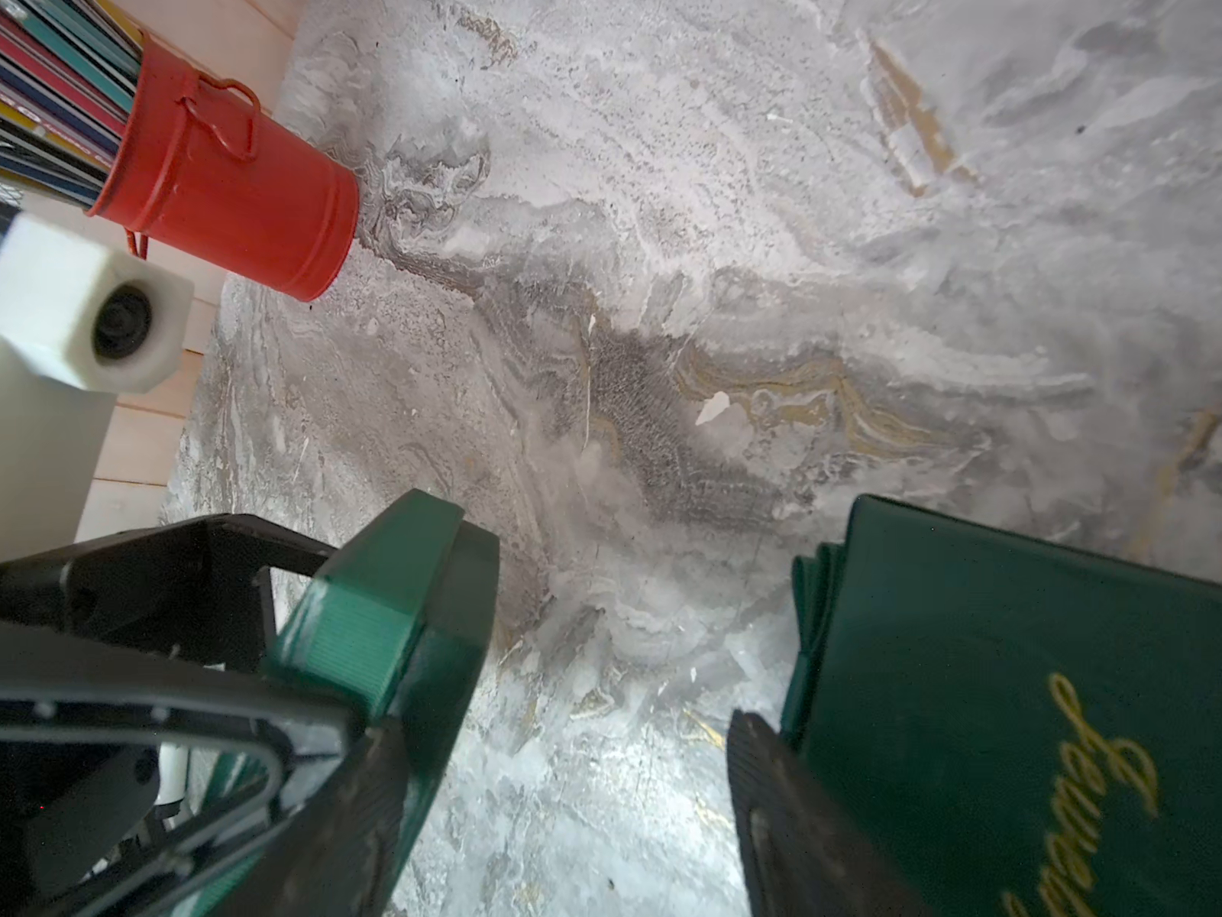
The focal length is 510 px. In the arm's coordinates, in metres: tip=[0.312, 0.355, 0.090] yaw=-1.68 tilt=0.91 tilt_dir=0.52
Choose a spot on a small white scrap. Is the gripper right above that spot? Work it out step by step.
Small white scrap: at (710, 408)
Where the gripper would land: (725, 684)
Gap right in the picture: about 0.000 m
Gap up in the picture: about 0.081 m
Picture right, in the arm's axes = (cos(yaw), sin(yaw)) = (cos(-1.68), sin(-1.68)) = (-0.109, -0.994)
Picture up, in the arm's axes = (-sin(yaw), cos(yaw)) = (0.994, -0.109)
Move = gap right * picture right + gap up * picture up = 0.000 * (-0.109, -0.994) + 0.081 * (0.994, -0.109) = (0.081, -0.009) m
Goal = tip + move = (0.312, 0.355) + (0.081, -0.009) = (0.393, 0.346) m
Length of the move = sqrt(0.081^2 + (-0.009)^2) = 0.081 m
Lined up (within 0.02 m)? 0.081 >= 0.02, so no
